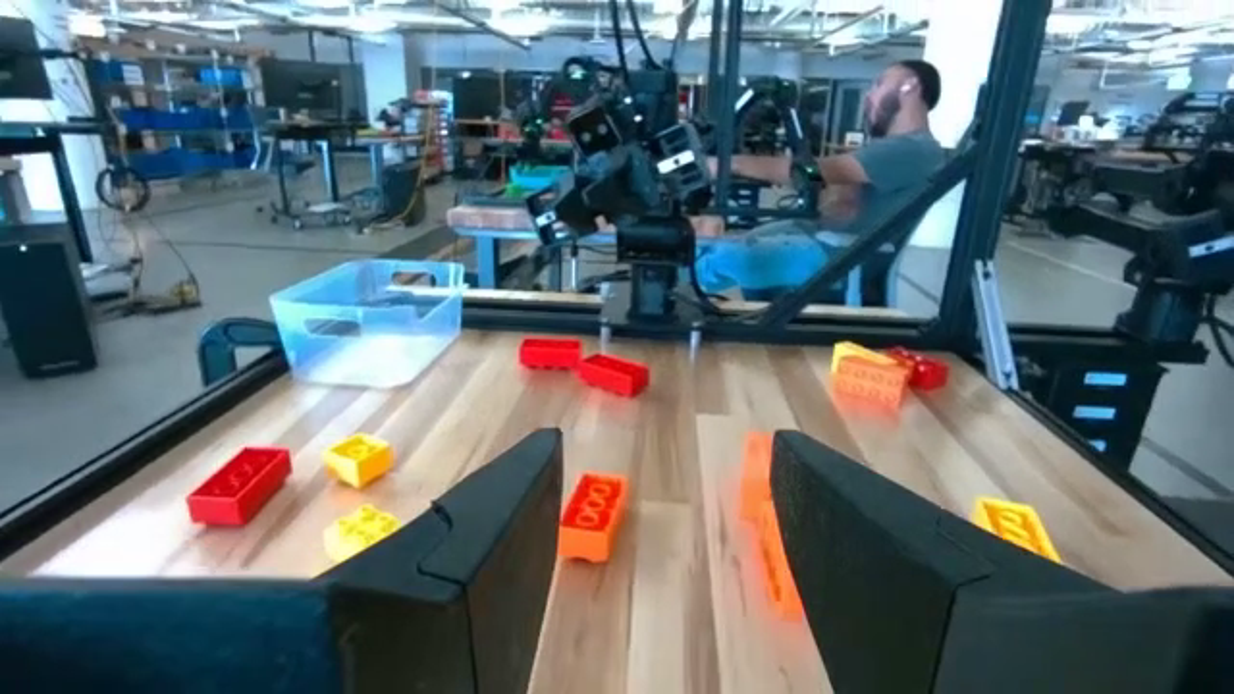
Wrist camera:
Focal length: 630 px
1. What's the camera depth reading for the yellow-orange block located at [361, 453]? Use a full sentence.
Relative to the camera, the yellow-orange block located at [361, 453] sits at a depth of 44.1 cm.
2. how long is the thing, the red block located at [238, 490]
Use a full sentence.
The maximum extent of the red block located at [238, 490] is roughly 6.8 cm.
